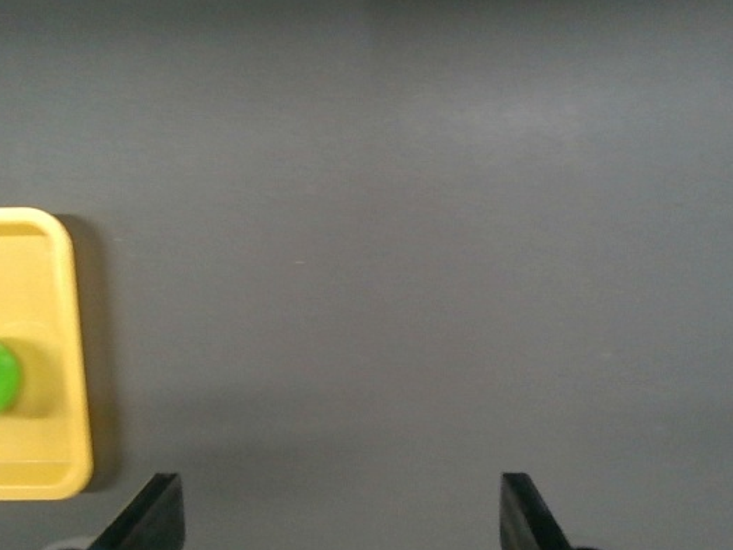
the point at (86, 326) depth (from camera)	50 cm
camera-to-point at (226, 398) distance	51 cm
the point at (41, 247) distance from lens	49 cm
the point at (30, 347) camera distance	50 cm
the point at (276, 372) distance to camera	50 cm
